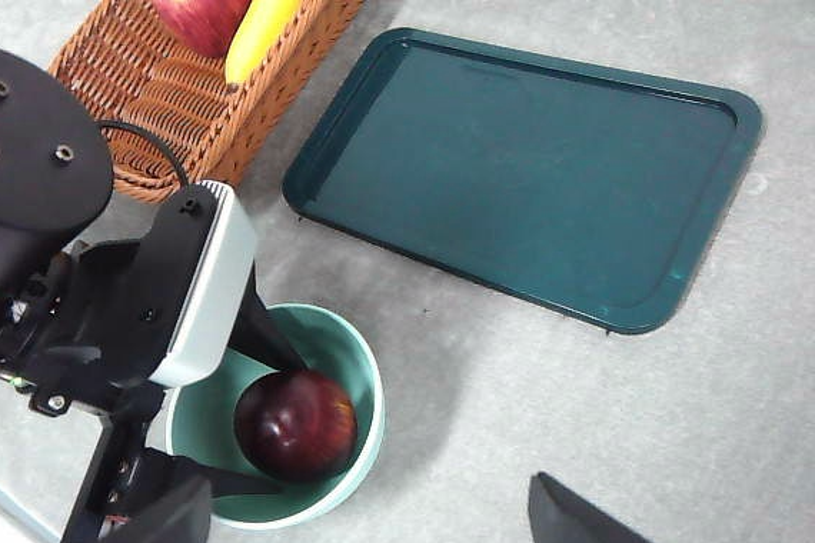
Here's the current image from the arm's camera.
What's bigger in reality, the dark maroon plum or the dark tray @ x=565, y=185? dark tray
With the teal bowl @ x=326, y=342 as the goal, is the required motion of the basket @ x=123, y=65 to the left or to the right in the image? right
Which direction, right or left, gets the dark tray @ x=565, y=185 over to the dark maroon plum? left
